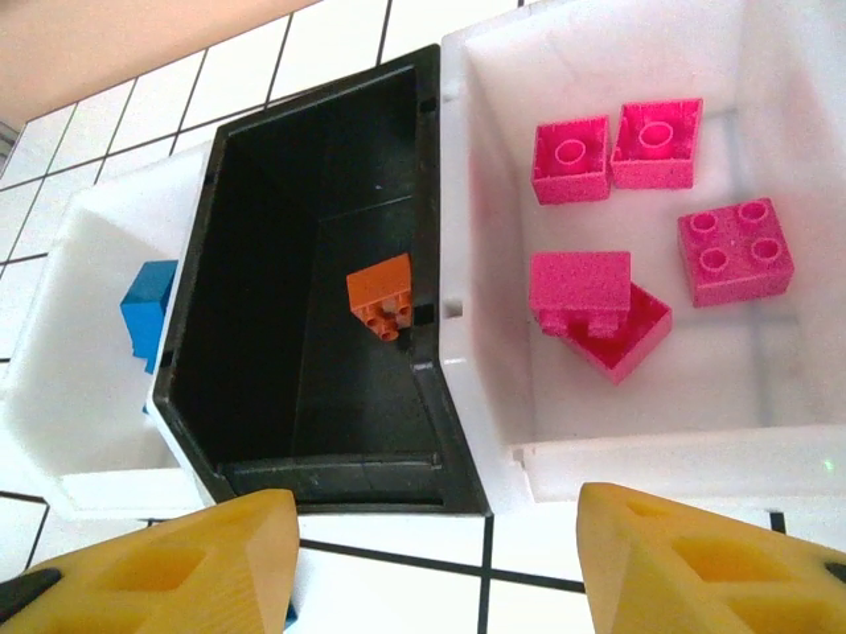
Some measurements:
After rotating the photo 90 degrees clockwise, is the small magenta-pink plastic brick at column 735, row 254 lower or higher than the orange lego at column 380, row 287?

lower

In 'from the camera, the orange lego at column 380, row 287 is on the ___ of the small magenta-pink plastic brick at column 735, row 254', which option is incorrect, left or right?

right

